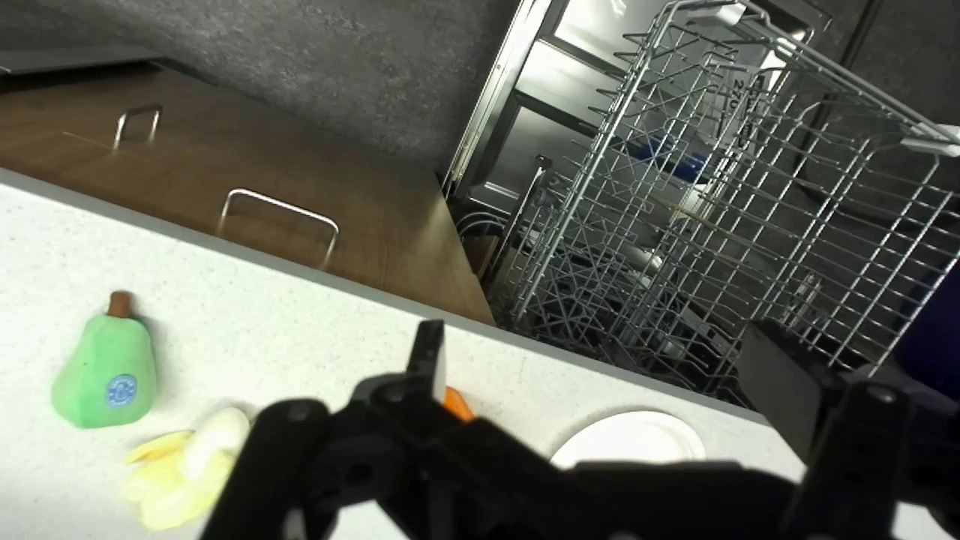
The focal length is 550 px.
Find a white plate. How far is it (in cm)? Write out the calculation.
Pixel: (631, 437)
Edge pixels: (566, 441), (697, 434)
Size in pixels = sqrt((697 - 566)^2 + (441 - 434)^2) = 131 px
True size ≈ 13.8 cm
Depth = focal length * true size / size in pixels = 550 * 13.8 / 131 = 57.9 cm
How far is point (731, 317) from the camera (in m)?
0.999
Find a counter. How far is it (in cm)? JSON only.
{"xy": [263, 330], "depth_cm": 45.4}
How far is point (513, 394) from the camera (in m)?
0.516
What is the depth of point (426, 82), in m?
1.259
